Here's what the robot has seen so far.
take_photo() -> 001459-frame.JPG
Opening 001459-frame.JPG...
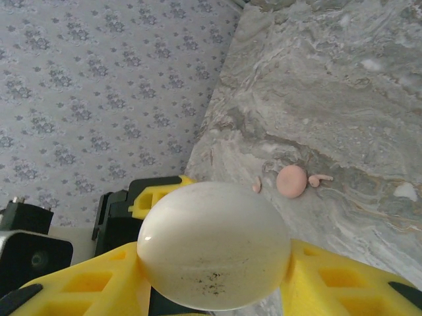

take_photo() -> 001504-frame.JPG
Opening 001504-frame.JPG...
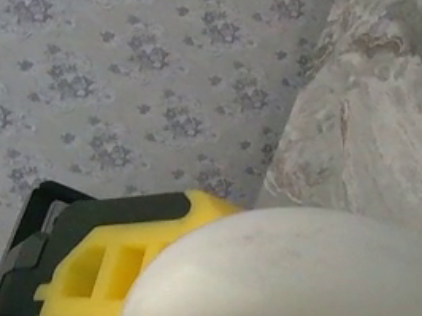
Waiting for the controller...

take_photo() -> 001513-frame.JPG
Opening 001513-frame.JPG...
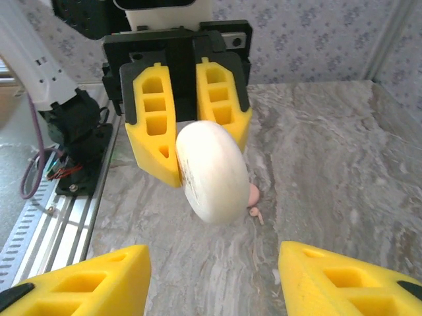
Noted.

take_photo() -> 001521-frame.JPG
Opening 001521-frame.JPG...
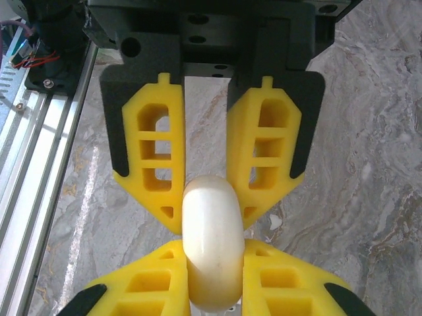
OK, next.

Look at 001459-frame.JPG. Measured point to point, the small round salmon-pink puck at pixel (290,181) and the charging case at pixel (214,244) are 0.33 m apart.
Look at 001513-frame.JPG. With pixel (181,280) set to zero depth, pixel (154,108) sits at -0.24 m.
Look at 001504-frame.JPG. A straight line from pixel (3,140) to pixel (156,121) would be 0.16 m long.
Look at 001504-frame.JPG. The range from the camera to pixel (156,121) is 0.71 m.
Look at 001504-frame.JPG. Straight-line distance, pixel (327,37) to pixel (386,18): 0.10 m.
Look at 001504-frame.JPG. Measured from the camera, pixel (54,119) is 0.68 m away.
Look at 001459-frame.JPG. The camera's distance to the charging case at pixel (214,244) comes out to 0.07 m.
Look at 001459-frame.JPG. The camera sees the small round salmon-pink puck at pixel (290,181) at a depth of 0.38 m.
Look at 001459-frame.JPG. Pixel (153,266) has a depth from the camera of 0.08 m.
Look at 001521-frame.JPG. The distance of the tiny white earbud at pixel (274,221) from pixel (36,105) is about 0.39 m.
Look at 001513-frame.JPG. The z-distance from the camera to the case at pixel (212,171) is 0.10 m.
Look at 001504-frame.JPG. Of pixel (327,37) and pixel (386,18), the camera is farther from pixel (327,37).
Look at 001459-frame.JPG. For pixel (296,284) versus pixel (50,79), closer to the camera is pixel (296,284).
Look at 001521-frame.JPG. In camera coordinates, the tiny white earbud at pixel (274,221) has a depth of 0.36 m.
